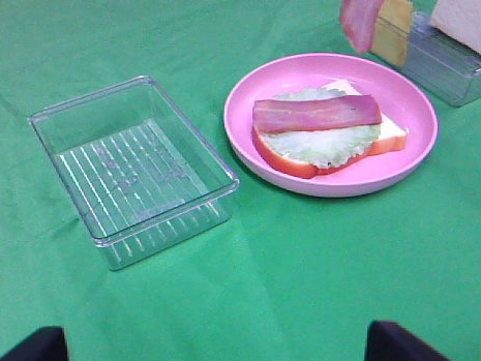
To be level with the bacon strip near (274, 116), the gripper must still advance 41.6 cm.
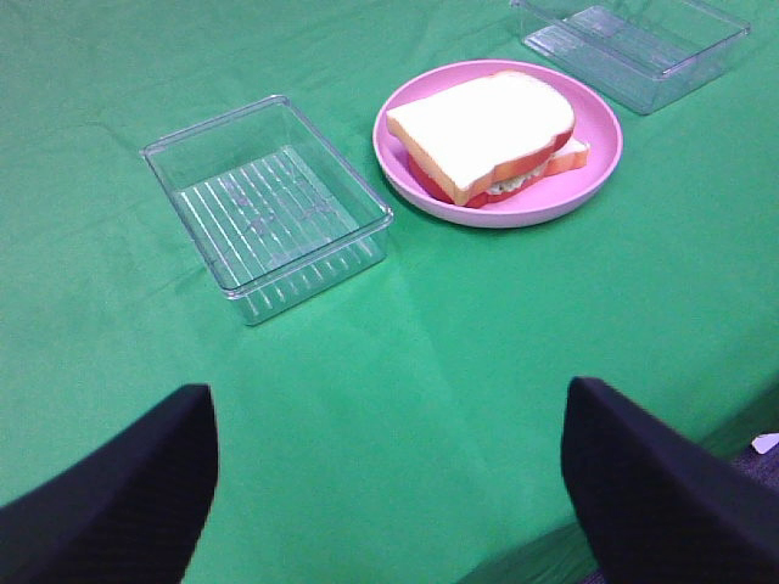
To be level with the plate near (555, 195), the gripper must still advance 38.4 cm.
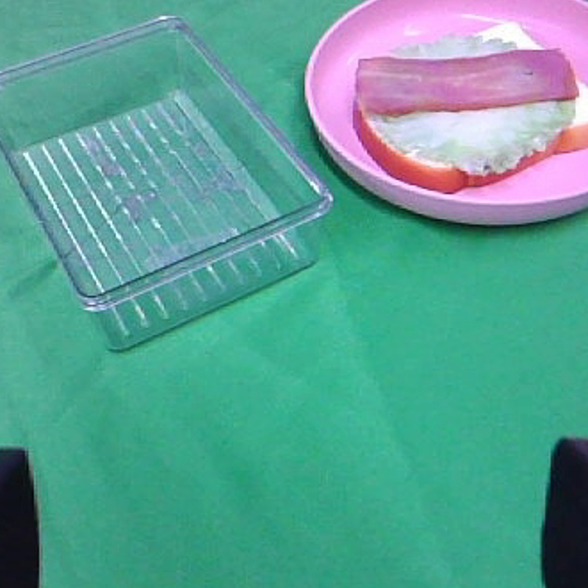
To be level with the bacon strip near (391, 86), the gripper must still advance 41.7 cm.
